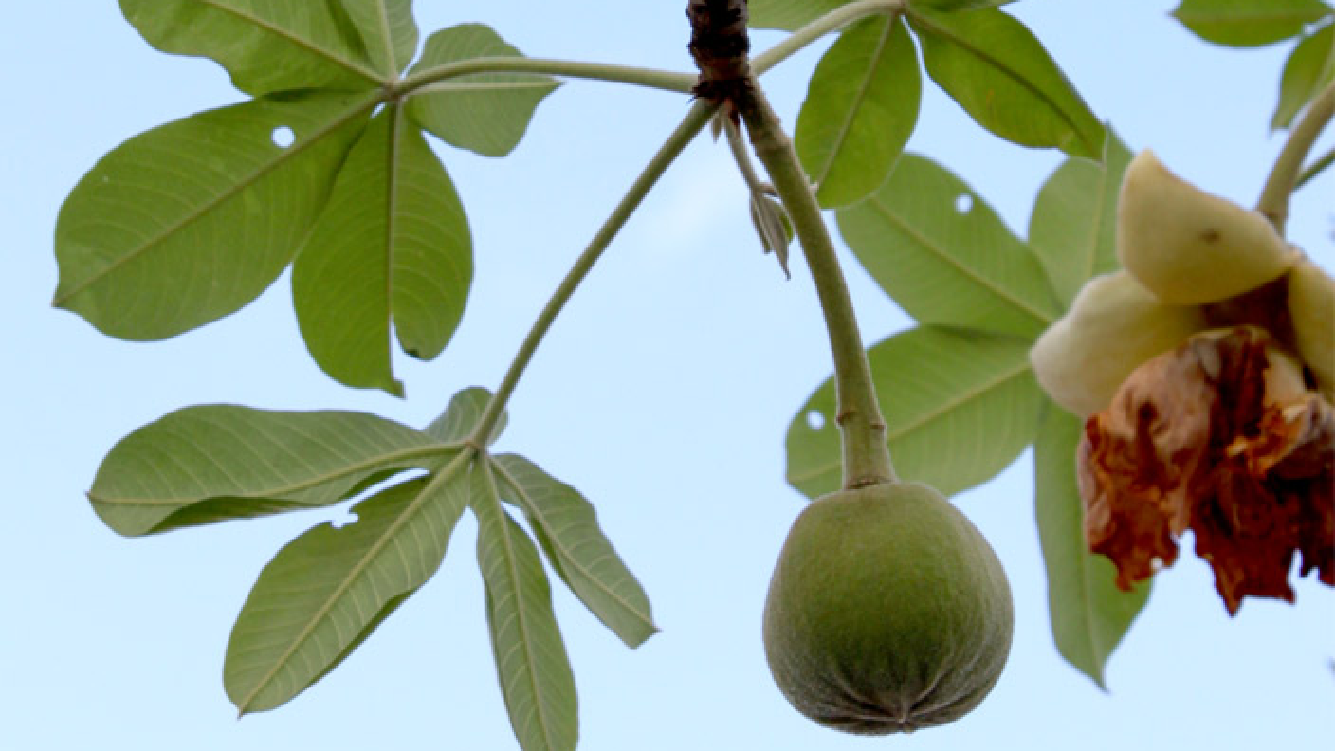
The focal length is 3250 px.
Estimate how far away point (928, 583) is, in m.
0.806
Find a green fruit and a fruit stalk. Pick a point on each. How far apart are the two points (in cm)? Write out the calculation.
Green fruit: pixel (888, 611), depth ≈ 80.3 cm
Fruit stalk: pixel (829, 289), depth ≈ 86.6 cm
Offset across the image ≈ 7.3 cm
Depth offset = 86.6 − 80.3 = 6.3 cm
Distance = √(offset across the image² + depth offset²) = √(7.3² + 6.3²) = 9.6 cm
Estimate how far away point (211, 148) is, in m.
0.908
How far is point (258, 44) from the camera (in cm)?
92.7
